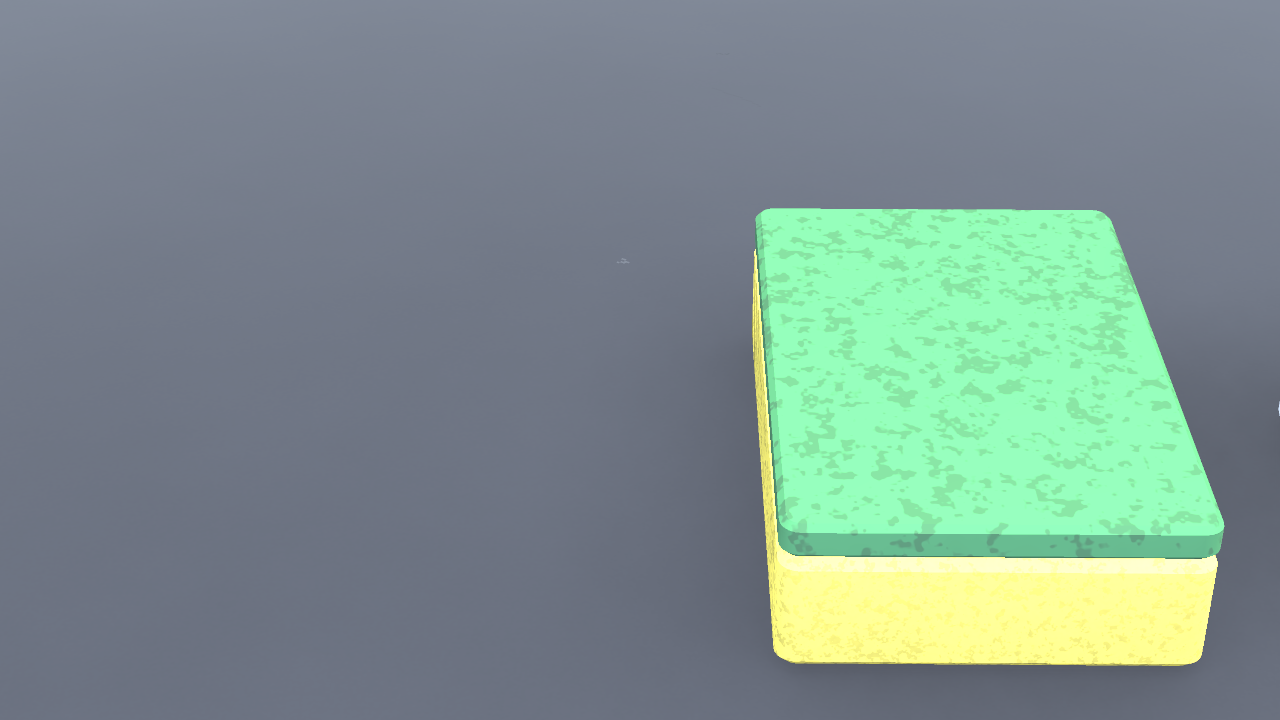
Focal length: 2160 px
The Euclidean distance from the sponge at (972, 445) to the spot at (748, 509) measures 47 mm.
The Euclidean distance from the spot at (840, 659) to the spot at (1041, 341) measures 68 mm.
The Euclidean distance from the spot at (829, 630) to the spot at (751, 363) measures 90 mm.
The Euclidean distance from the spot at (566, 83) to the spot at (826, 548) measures 220 mm.
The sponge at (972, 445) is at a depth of 332 mm.
